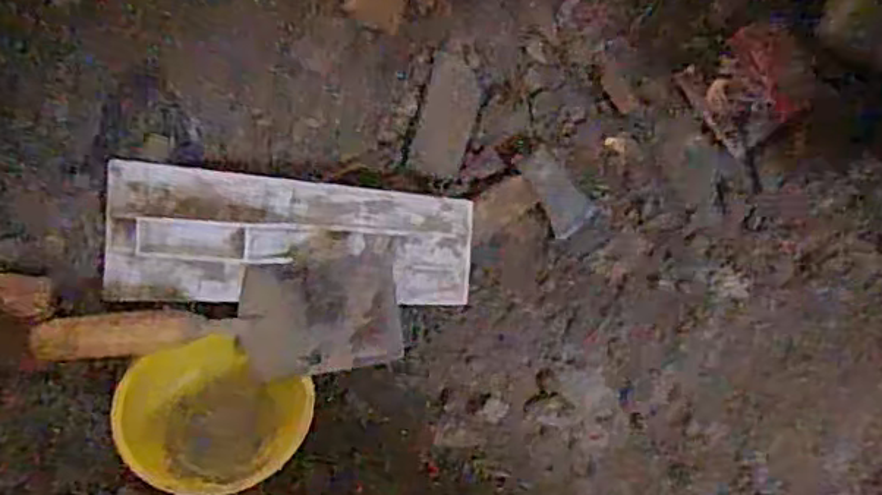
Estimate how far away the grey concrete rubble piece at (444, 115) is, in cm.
71.3
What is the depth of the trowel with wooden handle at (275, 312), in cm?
64.7
